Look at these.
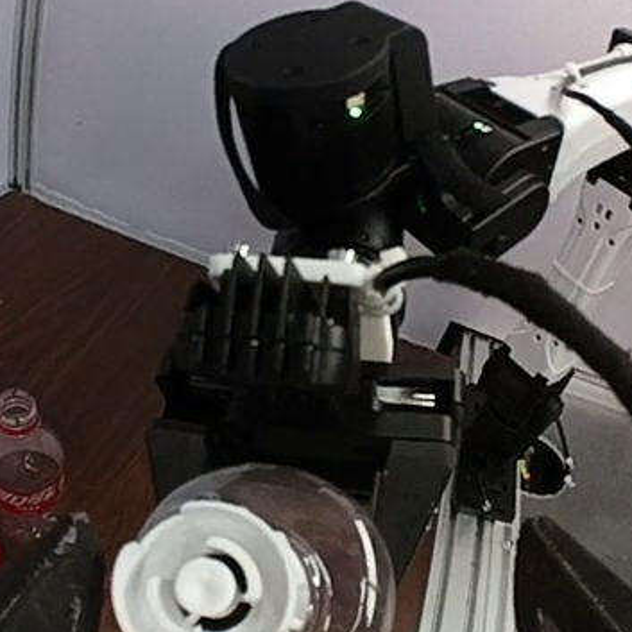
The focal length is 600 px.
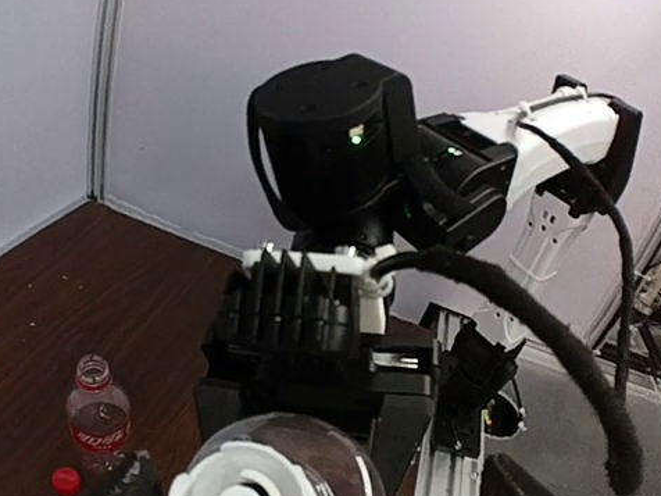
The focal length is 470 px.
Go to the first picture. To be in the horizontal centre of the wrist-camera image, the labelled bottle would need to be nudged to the right.
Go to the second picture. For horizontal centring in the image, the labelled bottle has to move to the right.
